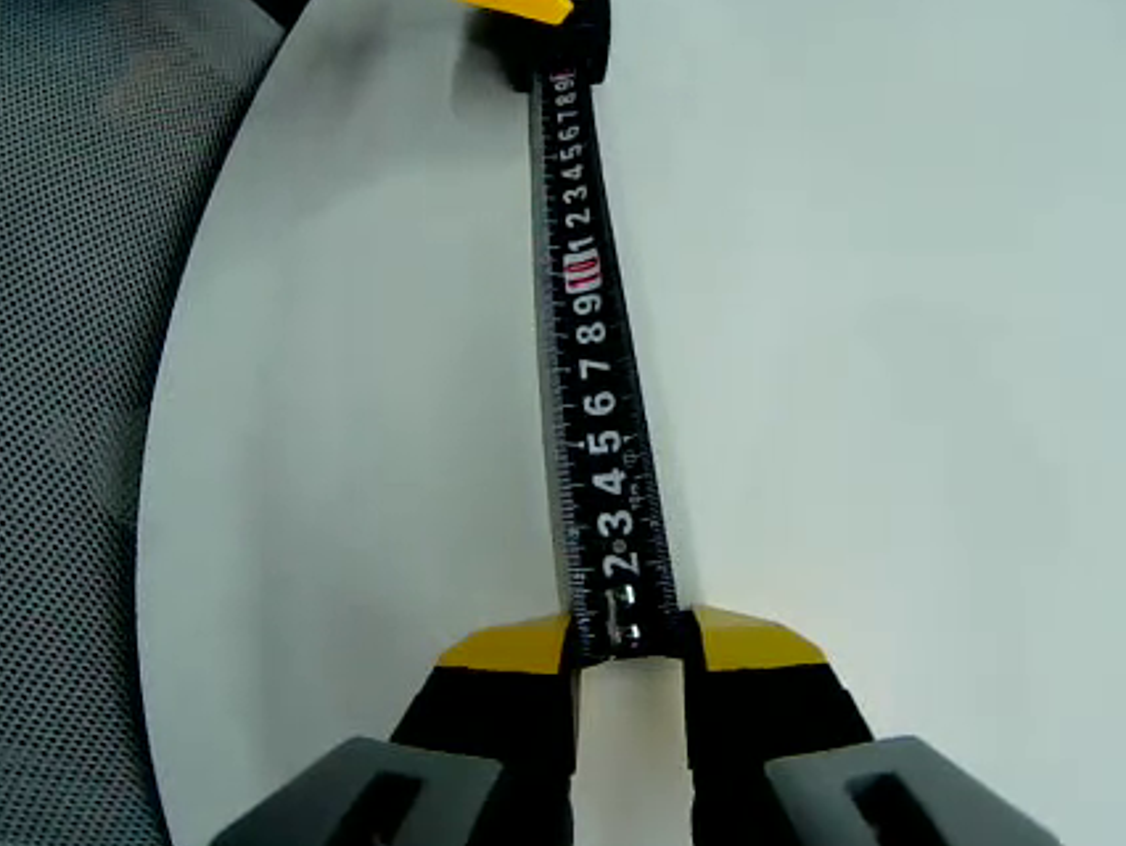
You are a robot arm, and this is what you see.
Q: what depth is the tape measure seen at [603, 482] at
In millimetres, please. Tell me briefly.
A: The camera is separated from the tape measure seen at [603, 482] by 125 millimetres.
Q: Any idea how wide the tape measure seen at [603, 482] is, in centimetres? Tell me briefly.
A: Side to side, the width of the tape measure seen at [603, 482] is about 2.4 centimetres.
